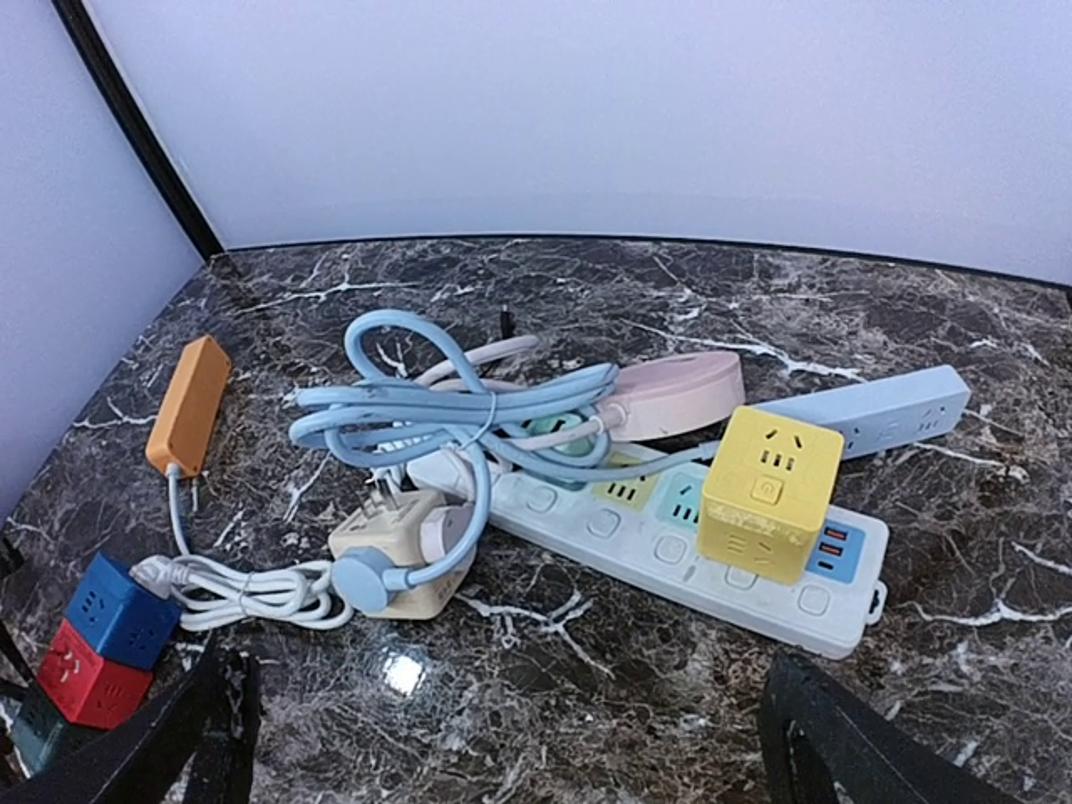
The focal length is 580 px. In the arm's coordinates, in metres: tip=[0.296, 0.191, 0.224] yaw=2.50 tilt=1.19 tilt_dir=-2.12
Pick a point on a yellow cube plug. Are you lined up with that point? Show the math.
Yellow cube plug: pixel (767, 491)
Where the gripper would land, going straight down: (620, 779)
Error right in the image ≈ 0.083 m
Error up in the image ≈ 0.107 m
Image right, in the arm's axes = (cos(yaw), sin(yaw)) = (cos(2.50), sin(2.50)) = (-0.801, 0.598)
Image up, in the arm's axes = (-sin(yaw), cos(yaw)) = (-0.598, -0.801)
Move = error right × image right + error up × image up = 0.083 × (-0.801, 0.598) + 0.107 × (-0.598, -0.801) = (-0.130, -0.036) m
Target = tip + move = (0.296, 0.191) + (-0.130, -0.036) = (0.166, 0.155) m
Distance to move = √((-0.130)² + (-0.036)²) = 0.135 m
Lined up (within 0.02 m)? 0.135 ≥ 0.02, so no
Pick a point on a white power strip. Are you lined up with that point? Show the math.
White power strip: pixel (706, 578)
Where the gripper would land, going straight down: (620, 779)
Error right in the image ≈ 0.055 m
Error up in the image ≈ 0.097 m
Image right, in the arm's axes = (cos(yaw), sin(yaw)) = (cos(2.50), sin(2.50)) = (-0.801, 0.598)
Image up, in the arm's axes = (-sin(yaw), cos(yaw)) = (-0.598, -0.801)
Move = error right × image right + error up × image up = 0.055 × (-0.801, 0.598) + 0.097 × (-0.598, -0.801) = (-0.102, -0.045) m
Target = tip + move = (0.296, 0.191) + (-0.102, -0.045) = (0.194, 0.146) m
Distance to move = √((-0.102)² + (-0.045)²) = 0.111 m
Lined up (within 0.02 m)? 0.111 ≥ 0.02, so no
